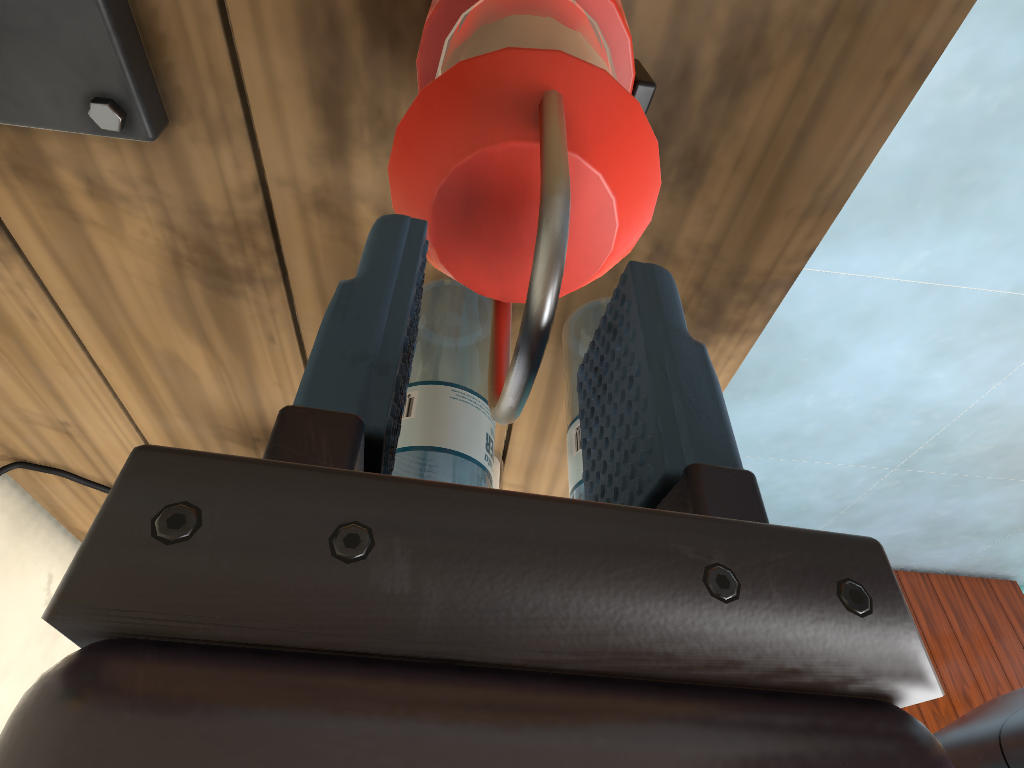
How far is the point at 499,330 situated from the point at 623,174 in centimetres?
5.3

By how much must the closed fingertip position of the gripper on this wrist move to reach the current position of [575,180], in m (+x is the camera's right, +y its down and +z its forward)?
(0.015, -0.032, 0.008)

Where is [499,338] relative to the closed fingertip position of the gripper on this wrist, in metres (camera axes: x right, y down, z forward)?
(-0.004, 0.005, 0.032)

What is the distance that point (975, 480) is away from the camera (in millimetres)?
2079

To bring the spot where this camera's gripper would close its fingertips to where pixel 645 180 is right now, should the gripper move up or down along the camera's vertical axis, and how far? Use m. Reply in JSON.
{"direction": "up", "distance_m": 0.036}

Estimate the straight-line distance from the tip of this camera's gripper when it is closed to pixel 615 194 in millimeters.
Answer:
41

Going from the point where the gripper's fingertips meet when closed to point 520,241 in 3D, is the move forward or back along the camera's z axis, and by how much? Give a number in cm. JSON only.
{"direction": "forward", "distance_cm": 2.2}

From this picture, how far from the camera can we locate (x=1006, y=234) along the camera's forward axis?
127.7 cm

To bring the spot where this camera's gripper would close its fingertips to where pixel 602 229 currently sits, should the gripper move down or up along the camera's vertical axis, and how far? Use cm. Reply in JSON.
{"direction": "up", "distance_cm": 2.3}

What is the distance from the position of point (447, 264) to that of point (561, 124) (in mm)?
51

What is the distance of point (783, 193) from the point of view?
28.8cm

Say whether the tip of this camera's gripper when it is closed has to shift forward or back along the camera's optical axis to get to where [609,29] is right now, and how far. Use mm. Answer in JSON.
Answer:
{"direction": "forward", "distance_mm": 63}

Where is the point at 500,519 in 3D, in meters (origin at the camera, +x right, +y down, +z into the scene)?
(-0.001, 0.016, 0.067)

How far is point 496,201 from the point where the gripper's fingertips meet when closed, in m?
0.031

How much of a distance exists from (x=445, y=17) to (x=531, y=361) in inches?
5.76

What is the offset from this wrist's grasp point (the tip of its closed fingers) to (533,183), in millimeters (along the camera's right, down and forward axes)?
(5, -31, 9)

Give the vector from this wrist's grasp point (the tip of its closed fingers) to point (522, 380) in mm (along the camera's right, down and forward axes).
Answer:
(2, 17, -16)

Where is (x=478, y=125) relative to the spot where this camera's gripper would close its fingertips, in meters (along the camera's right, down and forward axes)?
(-0.008, -0.043, 0.003)

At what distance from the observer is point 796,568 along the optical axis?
7.1 cm

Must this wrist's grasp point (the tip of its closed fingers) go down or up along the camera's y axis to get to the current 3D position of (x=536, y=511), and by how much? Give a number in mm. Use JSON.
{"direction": "down", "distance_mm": 33}
